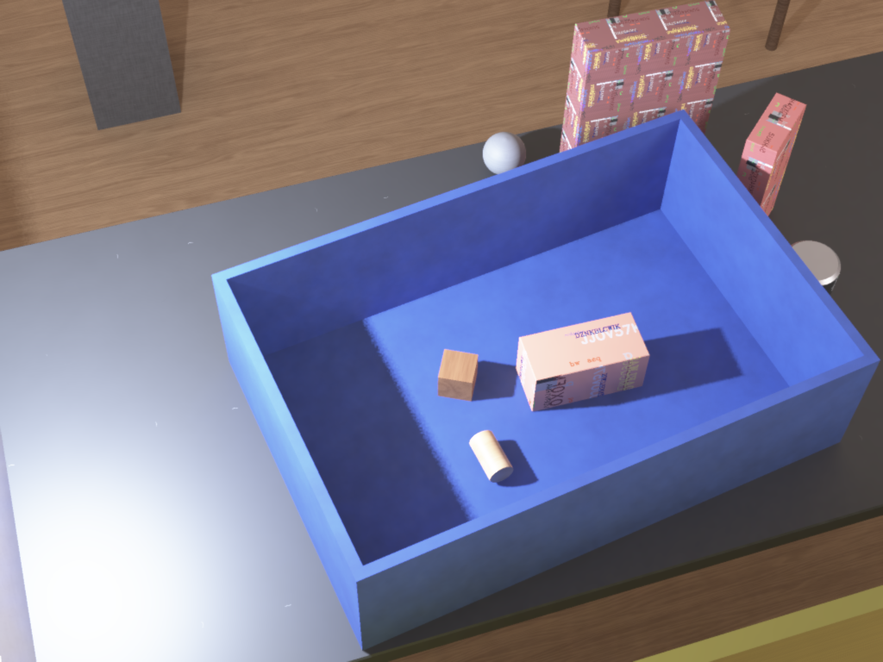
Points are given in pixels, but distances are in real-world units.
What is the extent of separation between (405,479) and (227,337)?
261 mm

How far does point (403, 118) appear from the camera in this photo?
3.102 meters

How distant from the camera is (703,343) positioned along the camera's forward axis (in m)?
1.661

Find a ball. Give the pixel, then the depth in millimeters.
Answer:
(504,153), 1771 millimeters

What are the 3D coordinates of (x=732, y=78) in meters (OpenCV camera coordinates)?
(0.675, -0.587, 3.189)

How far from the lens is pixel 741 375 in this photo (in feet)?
5.364

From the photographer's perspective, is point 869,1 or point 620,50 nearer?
point 620,50

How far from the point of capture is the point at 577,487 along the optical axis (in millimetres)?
1357

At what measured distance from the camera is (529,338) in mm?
1581

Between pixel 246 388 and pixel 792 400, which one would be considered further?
pixel 246 388

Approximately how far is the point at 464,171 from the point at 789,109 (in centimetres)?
43.0

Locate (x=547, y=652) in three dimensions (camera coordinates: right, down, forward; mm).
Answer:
(183, 557, 2380)

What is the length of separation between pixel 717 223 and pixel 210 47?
1.878 meters

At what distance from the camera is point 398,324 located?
167.1 centimetres

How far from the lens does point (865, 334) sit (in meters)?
1.676

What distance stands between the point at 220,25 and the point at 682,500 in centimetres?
213.3

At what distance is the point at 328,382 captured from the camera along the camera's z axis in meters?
1.622

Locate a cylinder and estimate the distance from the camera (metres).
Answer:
[491, 456], 1.534 metres

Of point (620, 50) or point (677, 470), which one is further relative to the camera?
point (620, 50)
